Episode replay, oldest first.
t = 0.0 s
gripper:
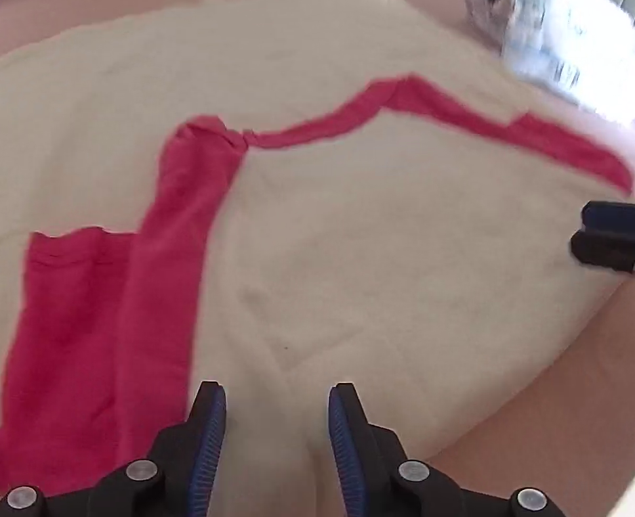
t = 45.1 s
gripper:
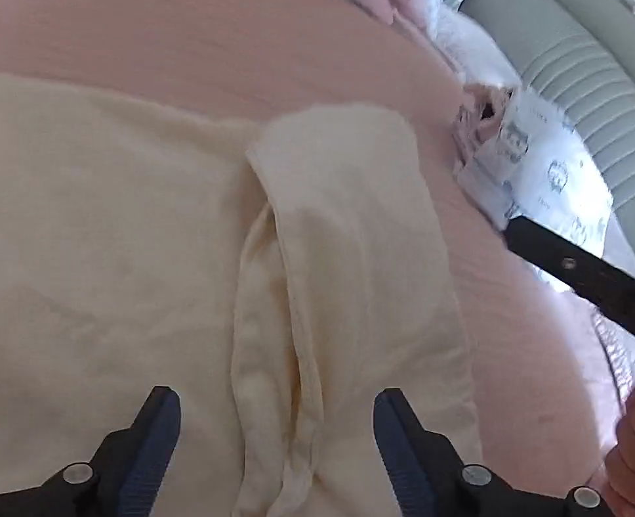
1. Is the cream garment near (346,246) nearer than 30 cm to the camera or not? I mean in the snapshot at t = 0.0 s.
yes
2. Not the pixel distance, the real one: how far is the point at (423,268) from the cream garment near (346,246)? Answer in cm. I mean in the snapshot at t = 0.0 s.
4 cm
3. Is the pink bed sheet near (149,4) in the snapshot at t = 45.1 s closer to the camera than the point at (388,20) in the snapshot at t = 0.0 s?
yes
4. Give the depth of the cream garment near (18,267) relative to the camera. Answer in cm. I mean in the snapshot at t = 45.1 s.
13 cm
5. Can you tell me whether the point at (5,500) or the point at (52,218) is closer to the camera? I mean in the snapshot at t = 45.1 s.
the point at (5,500)
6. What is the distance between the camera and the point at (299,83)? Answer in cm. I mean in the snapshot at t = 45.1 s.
33 cm
